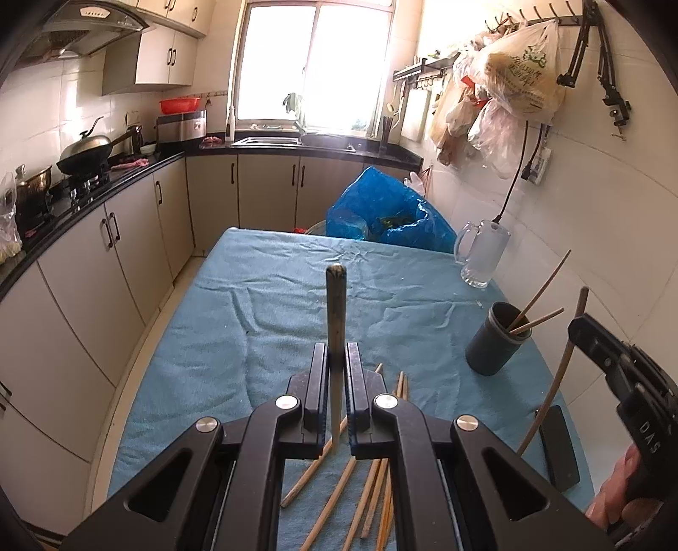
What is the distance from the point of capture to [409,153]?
153.3 cm

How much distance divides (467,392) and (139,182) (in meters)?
1.37

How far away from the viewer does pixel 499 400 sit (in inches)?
12.67

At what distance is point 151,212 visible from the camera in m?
1.02

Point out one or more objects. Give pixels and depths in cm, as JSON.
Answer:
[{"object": "blue cloth", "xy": [254, 321], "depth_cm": 39.0}]

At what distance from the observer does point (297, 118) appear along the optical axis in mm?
1488

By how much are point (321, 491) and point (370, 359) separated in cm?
20.1

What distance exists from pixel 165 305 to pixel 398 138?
194.4 cm

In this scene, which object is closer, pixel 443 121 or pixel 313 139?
pixel 443 121

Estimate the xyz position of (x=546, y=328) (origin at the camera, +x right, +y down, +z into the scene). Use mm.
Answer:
(538, 115, 498)

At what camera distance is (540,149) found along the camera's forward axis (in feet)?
1.59

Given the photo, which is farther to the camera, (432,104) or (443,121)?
(432,104)

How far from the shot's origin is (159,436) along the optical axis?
0.21 metres

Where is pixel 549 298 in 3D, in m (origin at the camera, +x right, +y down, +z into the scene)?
(0.544, 0.036, 0.500)

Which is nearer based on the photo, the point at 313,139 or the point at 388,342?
the point at 388,342

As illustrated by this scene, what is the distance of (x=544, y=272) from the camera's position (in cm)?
52.4

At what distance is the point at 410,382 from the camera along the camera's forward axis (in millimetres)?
344

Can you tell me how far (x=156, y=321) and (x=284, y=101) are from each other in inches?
61.86
